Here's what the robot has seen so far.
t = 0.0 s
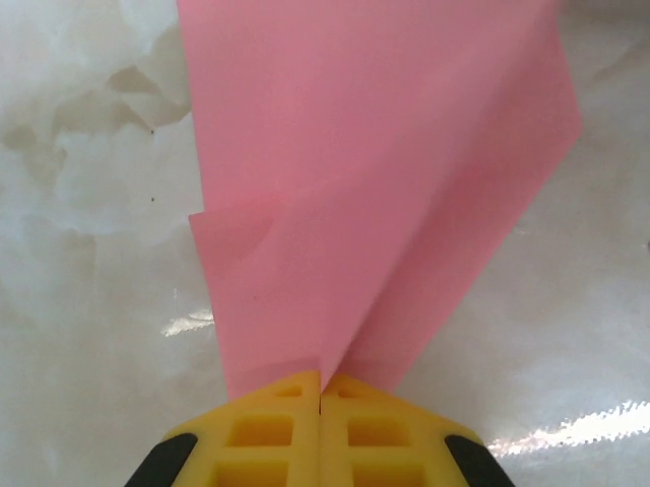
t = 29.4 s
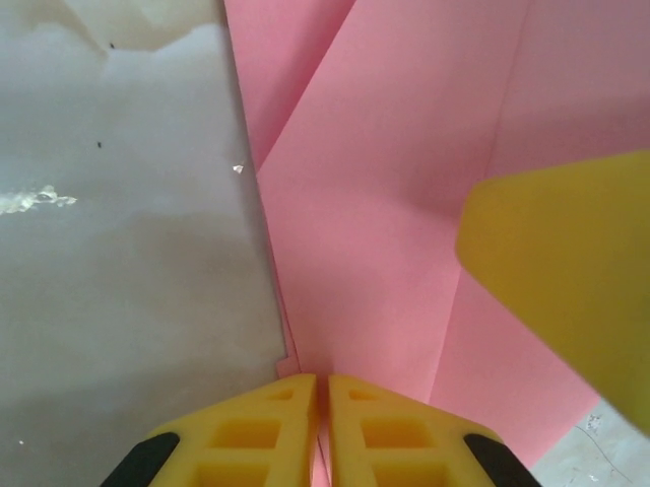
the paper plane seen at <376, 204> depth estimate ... 0.09 m
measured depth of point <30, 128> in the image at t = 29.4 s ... 0.07 m
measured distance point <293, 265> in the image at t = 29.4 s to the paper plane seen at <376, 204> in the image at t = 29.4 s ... 0.02 m
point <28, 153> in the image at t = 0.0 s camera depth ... 0.11 m
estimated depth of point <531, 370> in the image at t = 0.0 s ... 0.09 m
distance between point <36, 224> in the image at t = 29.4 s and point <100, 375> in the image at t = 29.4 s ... 0.03 m
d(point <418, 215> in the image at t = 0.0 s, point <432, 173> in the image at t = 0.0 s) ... 0.01 m
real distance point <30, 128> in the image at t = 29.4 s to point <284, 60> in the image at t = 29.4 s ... 0.05 m
